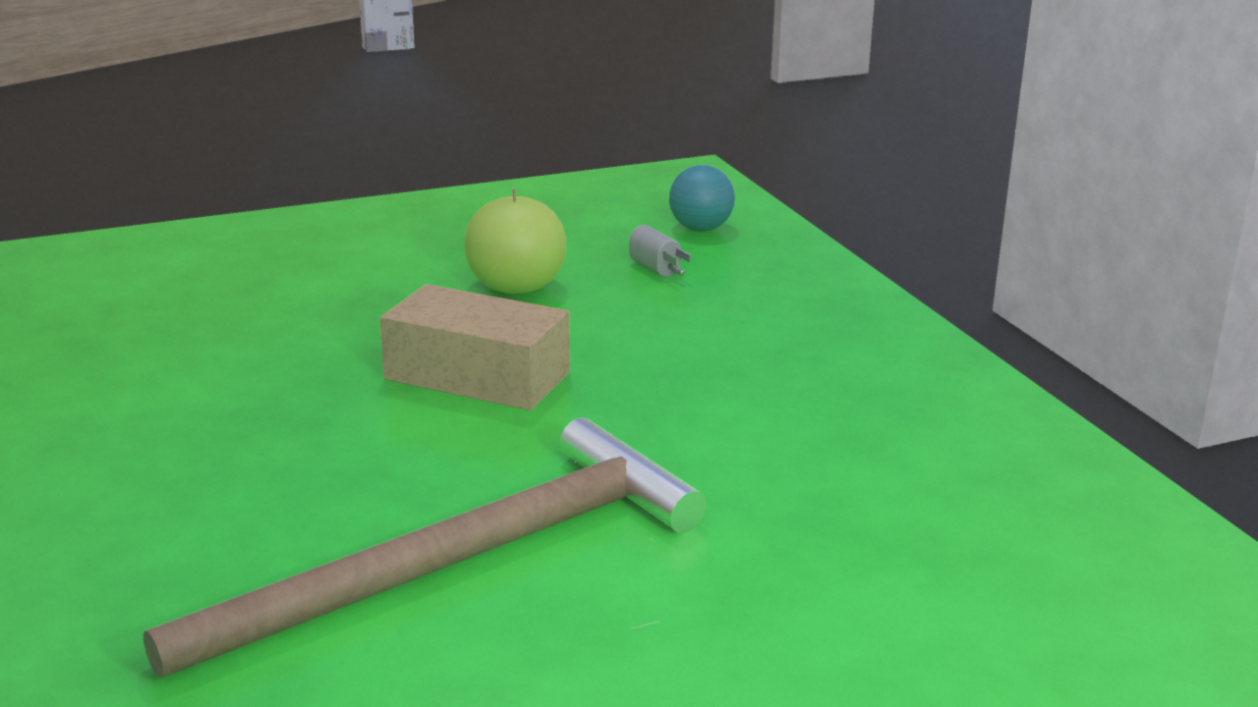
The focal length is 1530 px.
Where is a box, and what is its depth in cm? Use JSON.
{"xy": [476, 346], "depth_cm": 101.7}
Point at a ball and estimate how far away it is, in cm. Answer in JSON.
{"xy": [702, 197], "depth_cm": 128.4}
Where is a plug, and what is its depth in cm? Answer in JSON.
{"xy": [657, 251], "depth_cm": 121.4}
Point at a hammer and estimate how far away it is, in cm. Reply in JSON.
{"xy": [432, 549], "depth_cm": 83.4}
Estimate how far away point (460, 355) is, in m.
1.025
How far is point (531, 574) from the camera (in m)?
0.849
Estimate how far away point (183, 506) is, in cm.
90.9
